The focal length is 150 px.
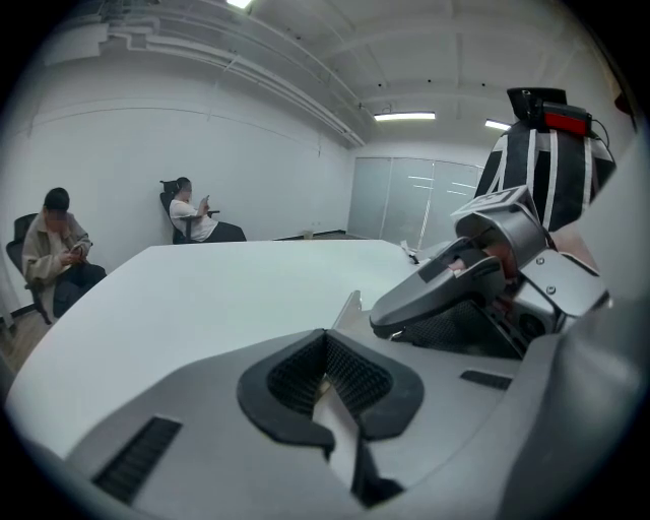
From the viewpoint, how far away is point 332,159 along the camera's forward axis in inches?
138.35

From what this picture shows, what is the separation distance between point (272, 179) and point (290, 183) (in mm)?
431

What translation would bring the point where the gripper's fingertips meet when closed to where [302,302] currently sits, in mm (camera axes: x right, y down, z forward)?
(-39, 11, 105)

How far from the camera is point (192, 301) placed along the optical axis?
175 mm

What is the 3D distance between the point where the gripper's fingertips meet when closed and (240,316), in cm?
12.9

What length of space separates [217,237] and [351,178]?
393.8 centimetres

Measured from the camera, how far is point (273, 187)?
8.343 feet

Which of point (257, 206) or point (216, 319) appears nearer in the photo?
point (216, 319)

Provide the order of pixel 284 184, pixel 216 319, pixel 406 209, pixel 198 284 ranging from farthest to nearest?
pixel 406 209 > pixel 284 184 > pixel 198 284 > pixel 216 319

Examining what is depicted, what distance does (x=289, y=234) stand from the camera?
320.6 cm

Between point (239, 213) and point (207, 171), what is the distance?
2.594 ft

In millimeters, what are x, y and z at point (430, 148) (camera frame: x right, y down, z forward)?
(2555, -2629, 2786)

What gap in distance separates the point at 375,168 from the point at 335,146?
1.202m

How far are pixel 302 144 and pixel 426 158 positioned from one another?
9.542 feet

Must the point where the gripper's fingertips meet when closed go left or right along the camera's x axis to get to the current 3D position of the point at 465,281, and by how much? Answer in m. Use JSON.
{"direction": "right", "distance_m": 0.083}

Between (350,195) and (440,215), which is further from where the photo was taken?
(350,195)

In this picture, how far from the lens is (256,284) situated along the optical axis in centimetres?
24.0

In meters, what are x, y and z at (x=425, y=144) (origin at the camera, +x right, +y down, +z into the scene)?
(2.460, -2.758, 2.823)

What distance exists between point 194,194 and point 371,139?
435.3 cm

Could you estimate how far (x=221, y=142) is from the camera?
5.258 ft

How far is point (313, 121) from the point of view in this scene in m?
2.675

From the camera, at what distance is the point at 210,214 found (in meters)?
1.758

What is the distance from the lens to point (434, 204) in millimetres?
3098

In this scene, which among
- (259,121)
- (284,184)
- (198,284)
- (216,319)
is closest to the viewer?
(216,319)

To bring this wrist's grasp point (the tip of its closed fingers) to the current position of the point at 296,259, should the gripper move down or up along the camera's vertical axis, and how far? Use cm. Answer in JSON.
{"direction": "up", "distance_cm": 4.9}

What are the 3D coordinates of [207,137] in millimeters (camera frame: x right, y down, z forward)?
(-1539, -1598, 1422)

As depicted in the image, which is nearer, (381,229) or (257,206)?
(257,206)
